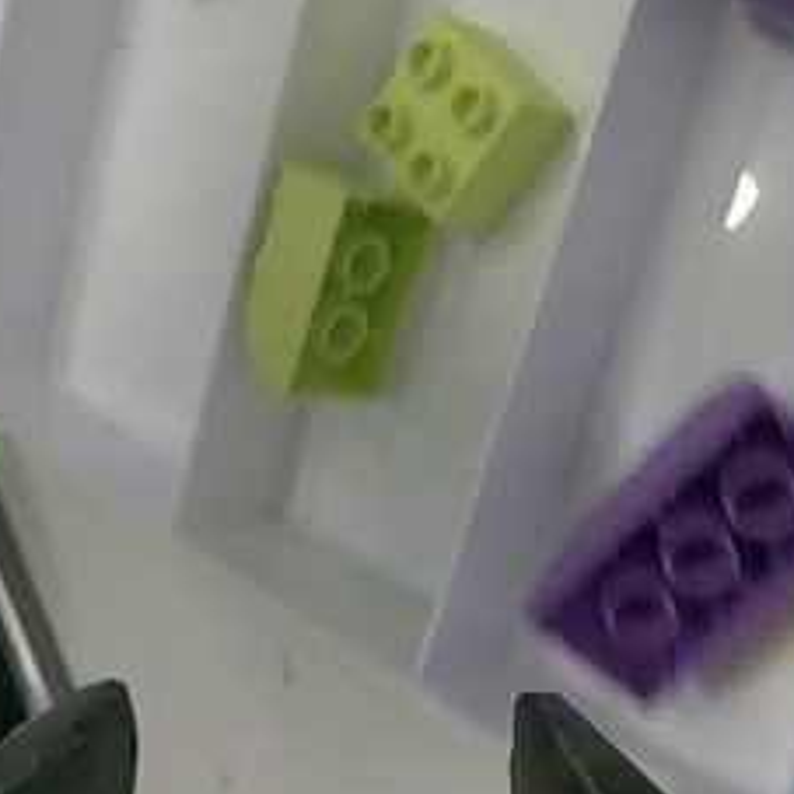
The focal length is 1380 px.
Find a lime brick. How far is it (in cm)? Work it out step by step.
Position in the image: (344, 246)
Endpoints: (301, 391), (359, 190)
Size in pixels = √((359 - 301)² + (391 - 190)²) = 209 px
True size ≈ 4.5 cm
Distance = focal length · true size / size in pixels = 1380 · 4.5 / 209 = 29.7 cm
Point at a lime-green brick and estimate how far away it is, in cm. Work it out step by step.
Position in the image: (466, 124)
Endpoints: (394, 74), (534, 179)
Size in pixels = √((534 - 394)² + (179 - 74)²) = 175 px
True size ≈ 3.7 cm
Distance = focal length · true size / size in pixels = 1380 · 3.7 / 175 = 29.2 cm
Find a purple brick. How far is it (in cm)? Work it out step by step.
Position in the image: (725, 533)
Endpoints: (632, 477), (776, 620)
Size in pixels = √((776 - 632)² + (620 - 477)²) = 203 px
True size ≈ 3.7 cm
Distance = focal length · true size / size in pixels = 1380 · 3.7 / 203 = 25.2 cm
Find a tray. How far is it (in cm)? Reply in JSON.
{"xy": [15, 201], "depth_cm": 38.1}
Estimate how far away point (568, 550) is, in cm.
27.5
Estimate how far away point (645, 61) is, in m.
0.249
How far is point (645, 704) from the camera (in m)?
0.258
